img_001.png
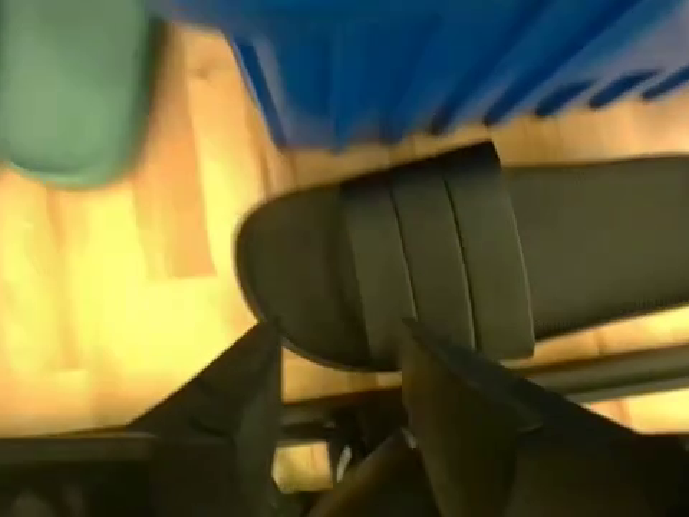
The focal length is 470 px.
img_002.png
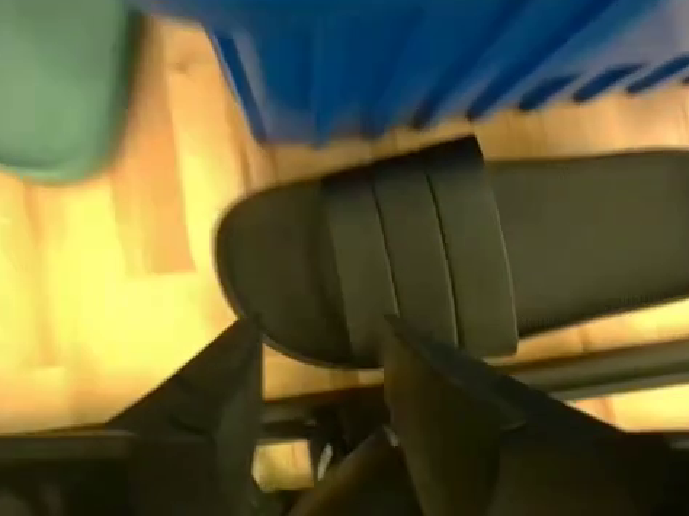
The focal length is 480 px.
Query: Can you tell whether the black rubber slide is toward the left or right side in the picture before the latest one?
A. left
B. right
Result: B. right
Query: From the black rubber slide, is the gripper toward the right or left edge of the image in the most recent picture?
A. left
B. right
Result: A. left
